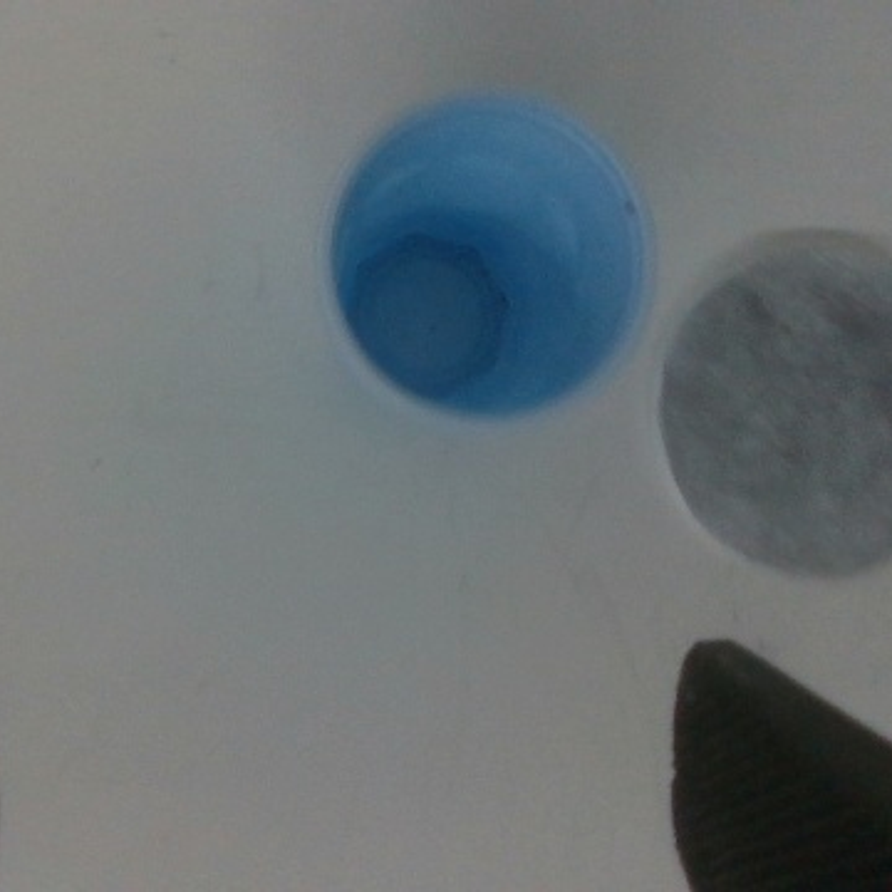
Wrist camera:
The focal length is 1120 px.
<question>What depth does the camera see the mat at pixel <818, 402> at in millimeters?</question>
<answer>309</answer>
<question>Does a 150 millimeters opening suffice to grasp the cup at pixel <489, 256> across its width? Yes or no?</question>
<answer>Yes</answer>
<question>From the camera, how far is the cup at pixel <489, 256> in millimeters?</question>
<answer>302</answer>
